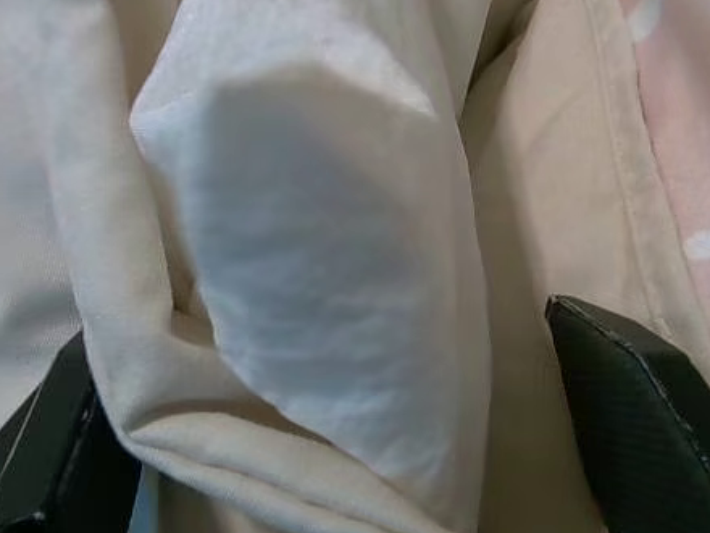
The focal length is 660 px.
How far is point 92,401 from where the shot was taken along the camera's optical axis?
0.077m

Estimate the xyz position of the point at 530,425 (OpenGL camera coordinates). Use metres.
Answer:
(0.028, -0.026, -0.111)

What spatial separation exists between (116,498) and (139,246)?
0.108 ft

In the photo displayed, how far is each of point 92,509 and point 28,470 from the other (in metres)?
0.010

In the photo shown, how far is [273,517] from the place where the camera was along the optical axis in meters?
0.074

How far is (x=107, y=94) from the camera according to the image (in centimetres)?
8.1

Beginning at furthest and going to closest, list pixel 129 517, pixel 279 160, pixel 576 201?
1. pixel 576 201
2. pixel 129 517
3. pixel 279 160

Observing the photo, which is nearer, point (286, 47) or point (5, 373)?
point (286, 47)

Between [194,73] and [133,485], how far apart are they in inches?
2.17

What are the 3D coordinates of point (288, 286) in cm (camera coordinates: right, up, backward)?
(-0.7, -0.2, -6.8)

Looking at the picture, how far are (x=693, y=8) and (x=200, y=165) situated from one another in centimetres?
12.9

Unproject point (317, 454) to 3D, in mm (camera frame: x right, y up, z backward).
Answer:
(-4, -21, -74)

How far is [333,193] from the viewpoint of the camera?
64 millimetres

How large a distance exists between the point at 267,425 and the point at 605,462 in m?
0.051

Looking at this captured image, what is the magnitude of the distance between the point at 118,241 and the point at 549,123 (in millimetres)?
102

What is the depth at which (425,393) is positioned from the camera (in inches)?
2.97

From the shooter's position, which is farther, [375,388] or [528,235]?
[528,235]

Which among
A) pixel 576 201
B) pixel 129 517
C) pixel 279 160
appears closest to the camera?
pixel 279 160

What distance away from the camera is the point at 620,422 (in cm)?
9.4

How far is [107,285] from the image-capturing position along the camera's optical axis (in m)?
0.075

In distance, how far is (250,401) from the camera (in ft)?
0.256

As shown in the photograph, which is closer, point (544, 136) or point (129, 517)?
point (129, 517)

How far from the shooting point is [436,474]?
0.261 feet
